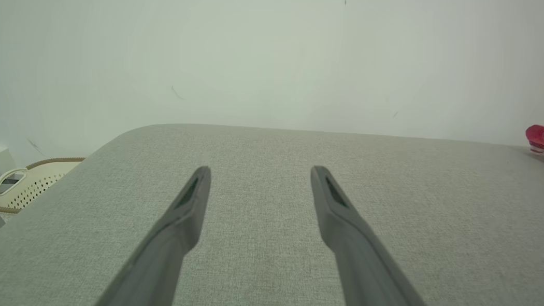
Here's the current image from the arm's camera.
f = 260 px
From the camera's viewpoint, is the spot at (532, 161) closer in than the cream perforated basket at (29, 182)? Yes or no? Yes.
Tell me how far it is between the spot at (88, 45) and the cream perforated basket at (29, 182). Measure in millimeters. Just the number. 414
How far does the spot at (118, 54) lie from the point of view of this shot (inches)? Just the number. 22.5
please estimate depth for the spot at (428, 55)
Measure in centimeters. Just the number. 59.2
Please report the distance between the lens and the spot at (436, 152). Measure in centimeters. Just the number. 43.1
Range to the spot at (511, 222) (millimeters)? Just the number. 280
